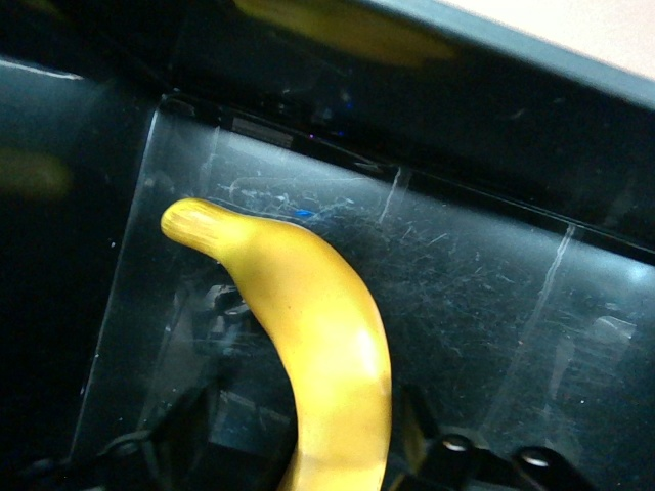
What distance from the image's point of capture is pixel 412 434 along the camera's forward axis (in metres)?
0.129

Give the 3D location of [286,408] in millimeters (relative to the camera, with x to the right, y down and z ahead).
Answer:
(-19, 68, 169)

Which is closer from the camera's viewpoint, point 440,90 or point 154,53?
point 440,90

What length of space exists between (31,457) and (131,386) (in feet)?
0.124

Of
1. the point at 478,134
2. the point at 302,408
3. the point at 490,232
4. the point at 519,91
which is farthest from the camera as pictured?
the point at 490,232

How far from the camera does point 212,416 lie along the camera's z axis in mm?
168

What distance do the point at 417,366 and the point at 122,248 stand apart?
0.424ft

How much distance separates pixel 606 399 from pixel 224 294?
0.172 metres

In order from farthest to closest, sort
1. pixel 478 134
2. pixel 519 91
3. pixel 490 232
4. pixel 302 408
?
pixel 490 232 > pixel 302 408 > pixel 478 134 > pixel 519 91

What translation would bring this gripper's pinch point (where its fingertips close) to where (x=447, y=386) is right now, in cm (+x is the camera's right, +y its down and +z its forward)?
(6.1, -0.4, 0.6)

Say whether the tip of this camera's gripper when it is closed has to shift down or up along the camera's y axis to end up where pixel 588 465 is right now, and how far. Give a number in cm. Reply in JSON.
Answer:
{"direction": "down", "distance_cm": 3.6}

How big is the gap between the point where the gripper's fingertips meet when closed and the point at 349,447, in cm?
4.0

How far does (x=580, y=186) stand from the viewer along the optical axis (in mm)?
112

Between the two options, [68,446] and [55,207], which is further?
[68,446]

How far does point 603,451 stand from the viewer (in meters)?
0.178

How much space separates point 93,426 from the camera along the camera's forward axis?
0.166 metres

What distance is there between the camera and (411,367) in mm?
168

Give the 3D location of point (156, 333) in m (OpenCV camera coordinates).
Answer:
(-0.071, 0.034, 0.161)

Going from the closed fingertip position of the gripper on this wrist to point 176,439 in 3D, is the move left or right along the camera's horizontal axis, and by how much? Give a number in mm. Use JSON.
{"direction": "left", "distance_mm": 38}

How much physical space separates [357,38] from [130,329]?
14.5 cm

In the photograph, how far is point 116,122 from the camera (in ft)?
0.417

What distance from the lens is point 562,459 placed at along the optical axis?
0.100 meters

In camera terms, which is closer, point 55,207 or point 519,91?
point 519,91

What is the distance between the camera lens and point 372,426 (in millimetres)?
128

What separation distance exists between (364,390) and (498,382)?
78 millimetres

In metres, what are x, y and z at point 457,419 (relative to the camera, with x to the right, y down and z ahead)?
(0.056, 0.075, 0.173)

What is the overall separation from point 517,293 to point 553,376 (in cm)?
4.2
